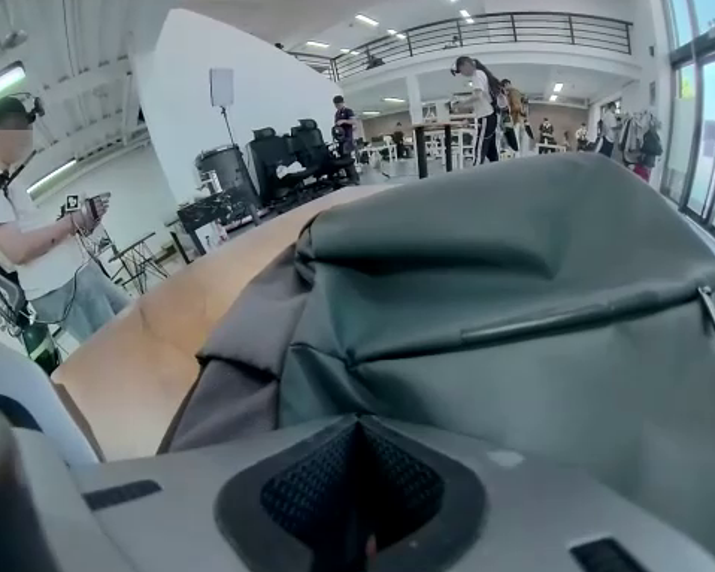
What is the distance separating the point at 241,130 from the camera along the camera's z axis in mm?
2827

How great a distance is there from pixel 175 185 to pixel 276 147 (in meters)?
1.45

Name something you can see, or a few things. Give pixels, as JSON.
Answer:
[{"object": "grey bag fabric", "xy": [326, 381]}, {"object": "hall", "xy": [21, 217]}]

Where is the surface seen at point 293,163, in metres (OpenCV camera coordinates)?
(-0.904, -1.747, 2.972)

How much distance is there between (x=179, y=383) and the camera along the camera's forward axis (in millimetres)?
173

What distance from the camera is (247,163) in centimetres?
292.6

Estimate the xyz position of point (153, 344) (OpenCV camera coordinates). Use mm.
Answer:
(-272, 71, 232)

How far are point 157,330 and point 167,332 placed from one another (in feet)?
0.10

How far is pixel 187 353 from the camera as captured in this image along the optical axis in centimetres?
20.6

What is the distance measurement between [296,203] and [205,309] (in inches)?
126.13

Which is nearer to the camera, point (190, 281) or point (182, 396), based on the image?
point (182, 396)

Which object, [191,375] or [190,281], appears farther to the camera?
[190,281]

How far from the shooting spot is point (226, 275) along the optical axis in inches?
13.91

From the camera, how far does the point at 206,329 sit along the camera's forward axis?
0.776 ft

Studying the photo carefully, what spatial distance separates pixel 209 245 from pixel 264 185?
1835 mm

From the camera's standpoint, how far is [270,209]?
10.143 ft

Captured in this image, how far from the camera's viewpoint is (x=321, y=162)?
3112 millimetres
